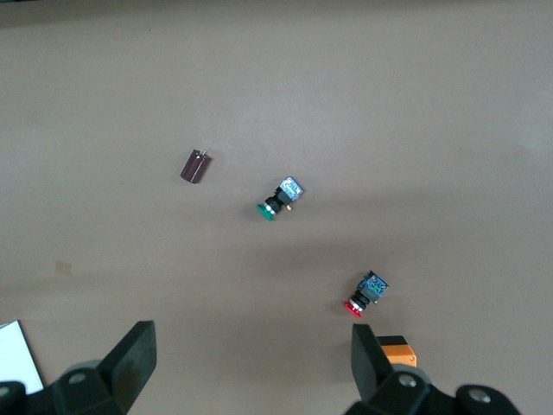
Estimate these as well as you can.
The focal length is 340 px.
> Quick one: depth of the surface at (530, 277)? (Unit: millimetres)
about 573mm
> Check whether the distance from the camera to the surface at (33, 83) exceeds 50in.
no
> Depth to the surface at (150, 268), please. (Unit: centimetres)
about 60.4cm
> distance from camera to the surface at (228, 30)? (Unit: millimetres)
about 539mm
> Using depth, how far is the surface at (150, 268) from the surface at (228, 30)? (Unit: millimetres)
about 429mm
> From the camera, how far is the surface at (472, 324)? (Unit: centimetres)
about 59.0cm
